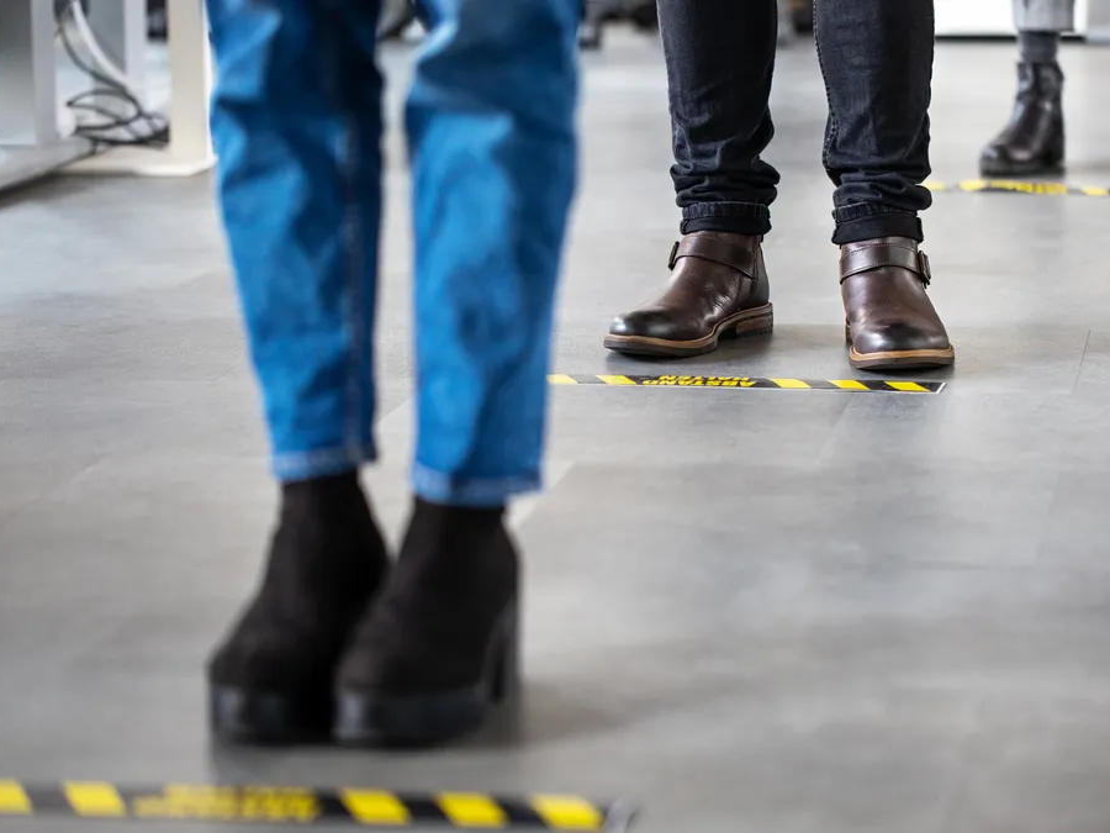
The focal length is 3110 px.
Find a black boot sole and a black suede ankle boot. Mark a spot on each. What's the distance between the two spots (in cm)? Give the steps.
Black boot sole: pixel (433, 706), depth ≈ 218.3 cm
Black suede ankle boot: pixel (300, 617), depth ≈ 220.8 cm
Gap across the image ≈ 11.4 cm
Depth gap = 220.8 - 218.3 = 2.5 cm
Straight-line distance = √(gap across the image² + depth gap²) = √(11.4² + 2.5²) = 11.7 cm
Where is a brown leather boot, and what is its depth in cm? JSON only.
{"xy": [699, 300], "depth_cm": 345.2}
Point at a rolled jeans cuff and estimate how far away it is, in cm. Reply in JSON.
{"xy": [470, 488], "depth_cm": 218.6}
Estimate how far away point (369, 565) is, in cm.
226.3
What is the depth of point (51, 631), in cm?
243.3
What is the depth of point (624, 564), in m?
2.61
